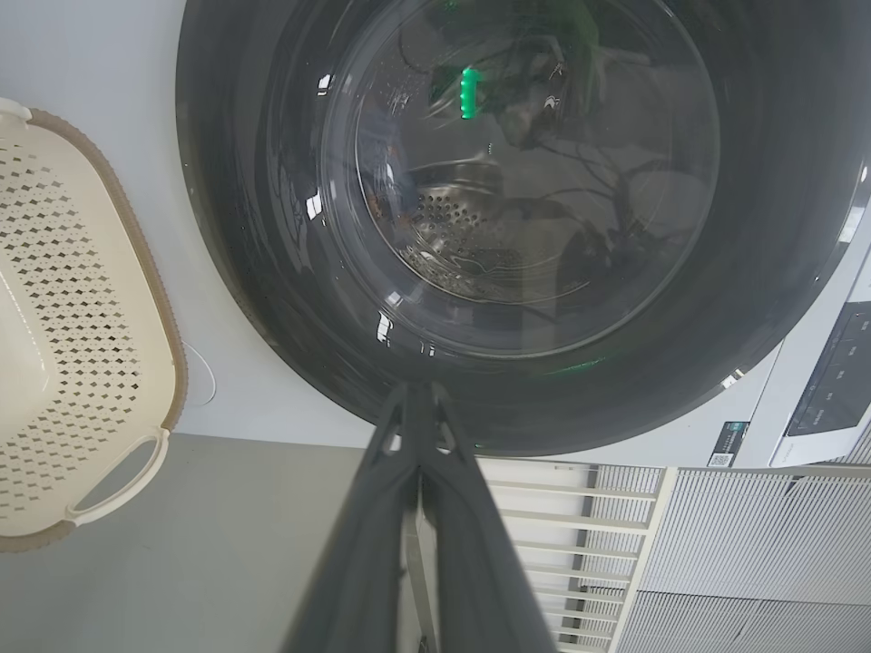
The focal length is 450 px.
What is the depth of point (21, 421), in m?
0.412
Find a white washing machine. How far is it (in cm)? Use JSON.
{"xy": [550, 205], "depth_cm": 35.7}
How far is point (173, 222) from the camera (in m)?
0.399
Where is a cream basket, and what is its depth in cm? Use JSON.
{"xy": [17, 359], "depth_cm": 41.9}
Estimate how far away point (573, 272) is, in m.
0.371
